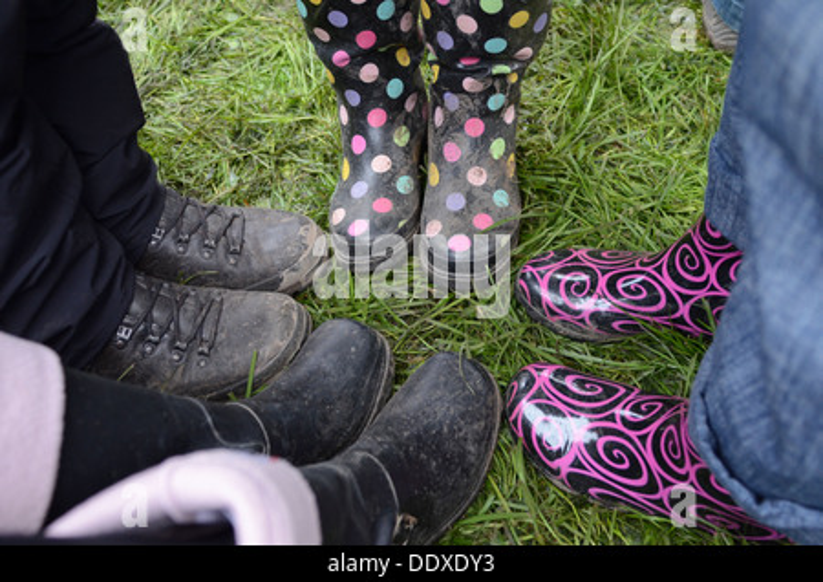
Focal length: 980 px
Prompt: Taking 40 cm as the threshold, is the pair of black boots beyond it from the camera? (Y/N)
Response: Y.

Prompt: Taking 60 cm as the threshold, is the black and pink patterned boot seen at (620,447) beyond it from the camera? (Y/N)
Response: Y.

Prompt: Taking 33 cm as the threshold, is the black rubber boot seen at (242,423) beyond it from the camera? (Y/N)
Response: Y.

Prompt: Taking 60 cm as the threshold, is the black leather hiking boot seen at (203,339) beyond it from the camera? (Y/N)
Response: Y.

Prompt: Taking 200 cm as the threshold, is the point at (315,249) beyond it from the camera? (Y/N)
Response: N.

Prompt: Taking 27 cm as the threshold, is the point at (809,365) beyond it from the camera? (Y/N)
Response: Y.

